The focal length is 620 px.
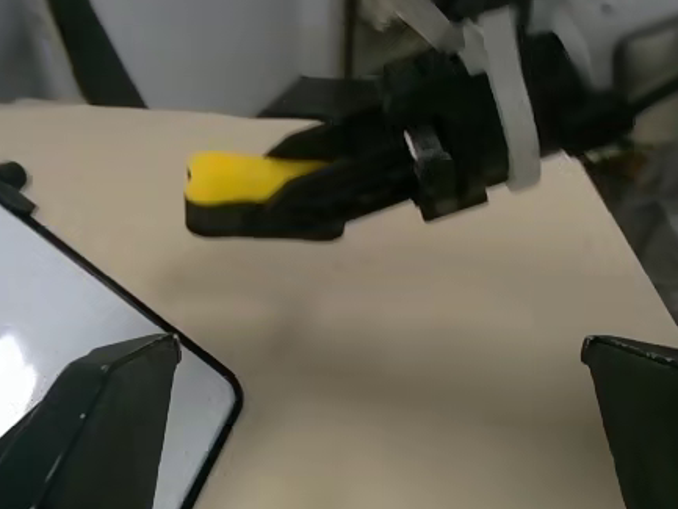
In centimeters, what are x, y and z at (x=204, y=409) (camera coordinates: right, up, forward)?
(-4.8, -5.6, 21.7)

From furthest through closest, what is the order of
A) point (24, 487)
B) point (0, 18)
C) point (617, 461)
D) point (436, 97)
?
point (0, 18), point (436, 97), point (617, 461), point (24, 487)

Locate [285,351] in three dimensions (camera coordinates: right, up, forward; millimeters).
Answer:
(-27, -49, 306)

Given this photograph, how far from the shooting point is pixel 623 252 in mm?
419

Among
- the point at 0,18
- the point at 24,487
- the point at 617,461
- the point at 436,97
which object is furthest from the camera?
the point at 0,18

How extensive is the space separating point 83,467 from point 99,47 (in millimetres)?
857

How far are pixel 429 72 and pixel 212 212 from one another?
95 mm

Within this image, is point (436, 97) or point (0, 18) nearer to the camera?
point (436, 97)

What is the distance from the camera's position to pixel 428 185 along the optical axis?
21.9cm

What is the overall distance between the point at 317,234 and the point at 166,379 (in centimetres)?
14.4

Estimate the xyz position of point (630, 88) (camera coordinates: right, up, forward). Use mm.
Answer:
(103, 58, 221)

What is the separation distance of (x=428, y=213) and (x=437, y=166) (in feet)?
0.071

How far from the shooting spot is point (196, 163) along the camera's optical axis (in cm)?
25.0

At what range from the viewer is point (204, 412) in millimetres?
216

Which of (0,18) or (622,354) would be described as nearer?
(622,354)

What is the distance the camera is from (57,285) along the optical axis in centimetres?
21.5

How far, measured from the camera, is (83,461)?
0.064m

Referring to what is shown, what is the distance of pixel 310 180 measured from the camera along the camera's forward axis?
22.8 cm

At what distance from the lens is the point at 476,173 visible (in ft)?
0.728

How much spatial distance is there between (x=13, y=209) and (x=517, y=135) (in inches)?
7.16

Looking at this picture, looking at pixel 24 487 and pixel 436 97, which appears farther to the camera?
pixel 436 97

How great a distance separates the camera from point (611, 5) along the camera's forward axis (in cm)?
21.6

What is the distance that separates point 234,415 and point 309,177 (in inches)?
3.65
